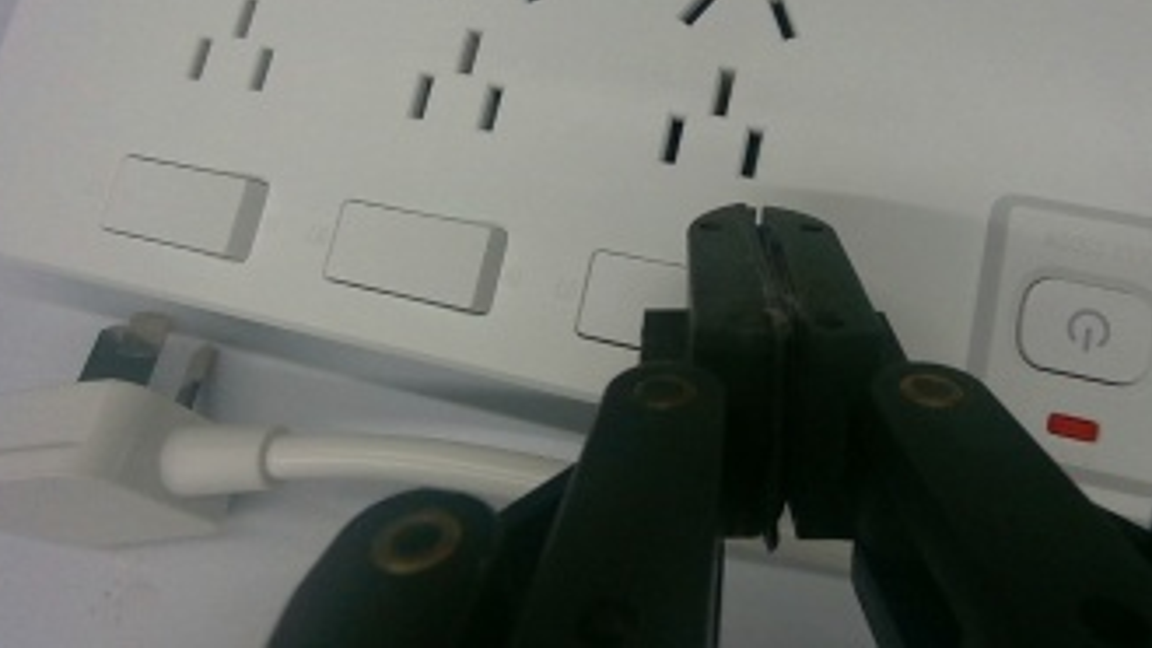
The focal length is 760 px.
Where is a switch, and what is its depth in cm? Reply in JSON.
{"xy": [187, 208], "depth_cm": 13.0}
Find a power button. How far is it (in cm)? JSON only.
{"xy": [1083, 324], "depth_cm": 10.6}
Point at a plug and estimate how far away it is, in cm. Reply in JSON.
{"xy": [54, 446], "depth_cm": 11.4}
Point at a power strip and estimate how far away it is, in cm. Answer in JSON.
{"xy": [383, 96], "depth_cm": 12.9}
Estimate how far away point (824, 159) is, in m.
0.116
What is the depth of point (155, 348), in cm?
13.7
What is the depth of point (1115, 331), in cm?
10.5
